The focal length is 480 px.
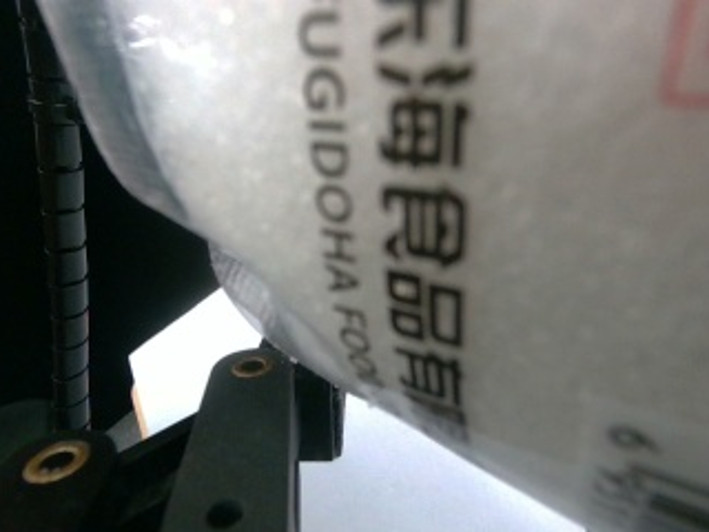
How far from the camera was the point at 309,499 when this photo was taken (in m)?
0.240

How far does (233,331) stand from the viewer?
0.362 metres

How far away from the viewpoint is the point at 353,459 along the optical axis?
0.245 metres

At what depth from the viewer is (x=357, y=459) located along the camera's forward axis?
24.4cm

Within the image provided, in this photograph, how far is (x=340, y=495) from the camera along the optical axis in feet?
0.772

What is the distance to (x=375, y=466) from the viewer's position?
0.779 ft

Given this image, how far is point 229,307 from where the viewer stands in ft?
1.272

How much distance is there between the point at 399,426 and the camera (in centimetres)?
24.8

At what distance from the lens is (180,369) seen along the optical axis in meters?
0.360
